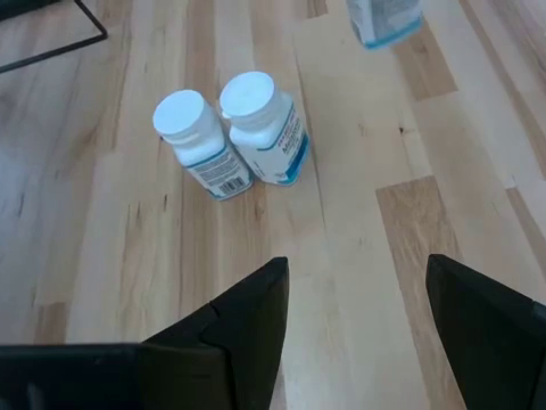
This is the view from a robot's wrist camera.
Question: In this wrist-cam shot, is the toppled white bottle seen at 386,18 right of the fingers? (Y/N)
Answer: Y

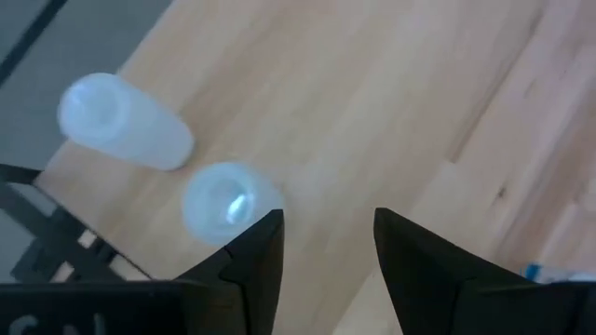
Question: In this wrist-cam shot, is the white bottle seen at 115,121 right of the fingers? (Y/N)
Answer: N

